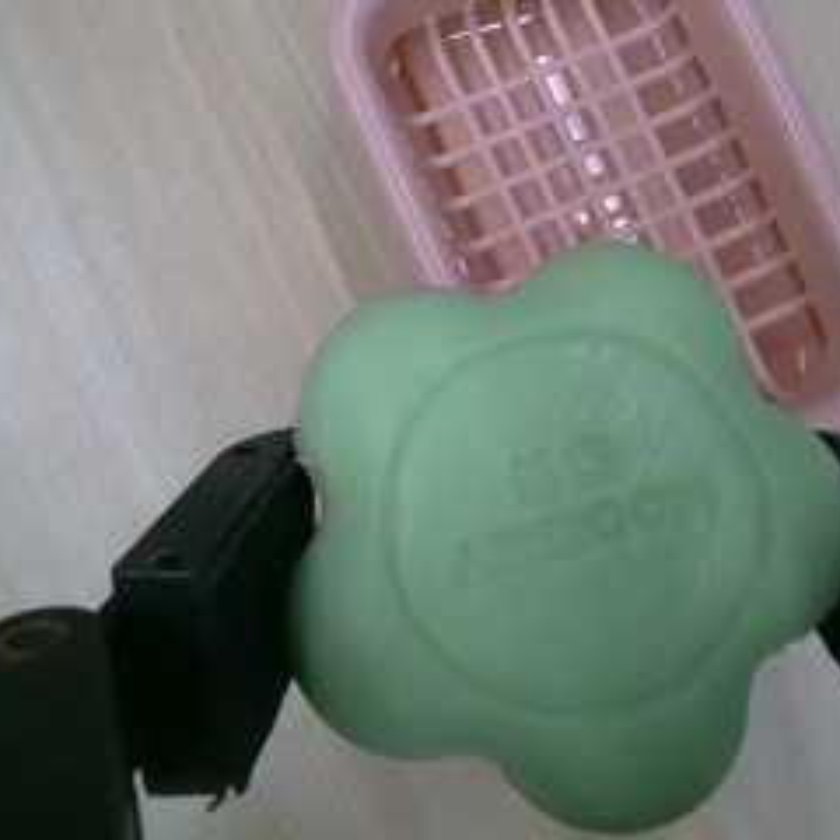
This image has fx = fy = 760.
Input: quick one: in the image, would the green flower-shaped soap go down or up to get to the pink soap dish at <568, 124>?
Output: up
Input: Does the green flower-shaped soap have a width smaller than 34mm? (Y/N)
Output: N
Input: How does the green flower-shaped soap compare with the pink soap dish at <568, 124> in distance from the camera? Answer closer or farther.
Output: closer
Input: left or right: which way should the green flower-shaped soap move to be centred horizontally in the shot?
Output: left
